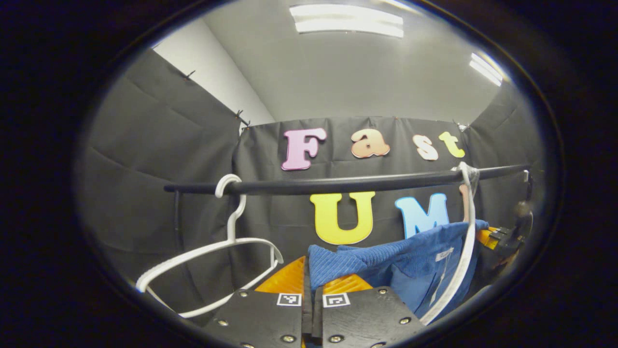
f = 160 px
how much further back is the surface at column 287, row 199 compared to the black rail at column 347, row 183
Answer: 65.5 cm
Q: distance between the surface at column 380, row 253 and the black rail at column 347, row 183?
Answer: 8.7 cm
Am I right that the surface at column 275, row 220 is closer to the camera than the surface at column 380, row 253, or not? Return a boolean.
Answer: False
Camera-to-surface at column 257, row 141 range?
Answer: 104.4 cm
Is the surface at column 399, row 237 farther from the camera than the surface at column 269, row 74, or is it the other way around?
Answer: The surface at column 269, row 74
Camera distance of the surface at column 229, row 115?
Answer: 101.1 cm
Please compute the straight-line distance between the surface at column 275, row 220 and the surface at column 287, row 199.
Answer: 14.1 cm
